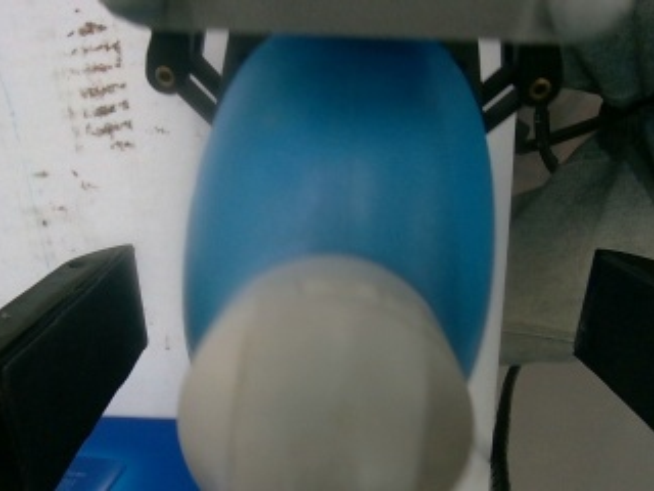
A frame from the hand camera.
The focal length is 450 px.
3D dist point (628, 385) to point (15, 273) (m): 0.342
viewer distance to point (176, 181) (m): 0.270
farther target (point (15, 273), point (558, 467)): point (558, 467)
dist point (569, 444) to point (125, 402) (m): 1.099
deeper object, point (628, 385) vs point (1, 64): point (1, 64)
camera-to-point (125, 402) distance (m): 0.315
camera-to-point (569, 444) distance (m): 1.062
